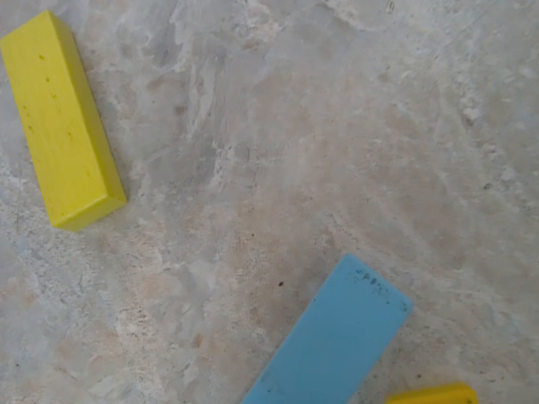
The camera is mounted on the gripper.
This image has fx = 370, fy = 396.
### how wide would u say the yellow block located at <82, 190> is
Report lengths in centimetres. Use a full sentence.
The real-world width of the yellow block located at <82, 190> is close to 3.1cm.

### What size is the yellow block located at <82, 190> along its longest edge, in centimetres? Use a full sentence.
The maximum extent of the yellow block located at <82, 190> is roughly 9.1cm.

